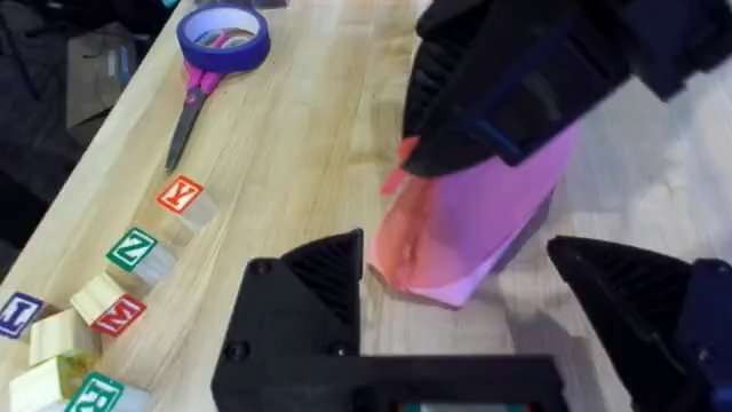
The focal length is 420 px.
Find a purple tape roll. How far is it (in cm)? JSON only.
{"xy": [240, 57], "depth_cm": 44.2}
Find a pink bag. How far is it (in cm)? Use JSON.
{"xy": [436, 258], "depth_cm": 26.7}
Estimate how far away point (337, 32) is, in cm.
48.4
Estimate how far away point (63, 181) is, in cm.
162.3
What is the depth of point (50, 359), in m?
0.272
